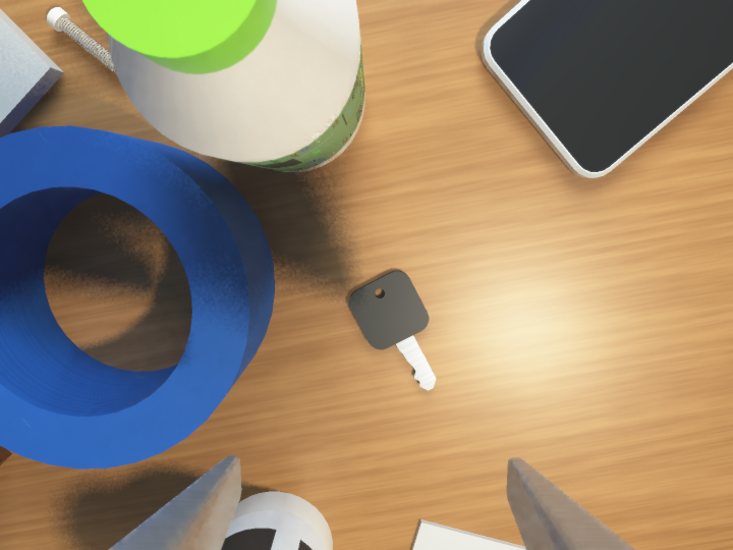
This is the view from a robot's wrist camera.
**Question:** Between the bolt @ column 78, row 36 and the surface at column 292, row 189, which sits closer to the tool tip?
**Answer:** surface at column 292, row 189

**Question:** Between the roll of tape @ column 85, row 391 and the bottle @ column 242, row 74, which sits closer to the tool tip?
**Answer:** bottle

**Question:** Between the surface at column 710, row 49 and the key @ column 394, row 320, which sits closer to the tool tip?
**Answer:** key @ column 394, row 320

